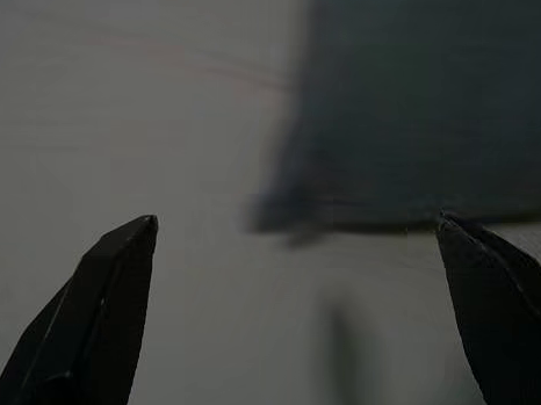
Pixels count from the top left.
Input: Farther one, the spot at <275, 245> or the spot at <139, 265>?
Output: The spot at <275, 245>.
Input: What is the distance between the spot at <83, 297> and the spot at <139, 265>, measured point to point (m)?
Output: 0.021 m.
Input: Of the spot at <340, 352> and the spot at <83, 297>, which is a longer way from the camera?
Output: The spot at <340, 352>.
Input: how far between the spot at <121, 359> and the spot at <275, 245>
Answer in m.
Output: 0.124 m.
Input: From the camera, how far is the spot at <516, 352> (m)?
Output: 0.082 m.
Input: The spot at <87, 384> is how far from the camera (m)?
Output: 0.069 m.
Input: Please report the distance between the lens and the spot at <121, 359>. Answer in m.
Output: 0.086 m.
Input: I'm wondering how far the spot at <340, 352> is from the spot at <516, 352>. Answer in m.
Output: 0.110 m.
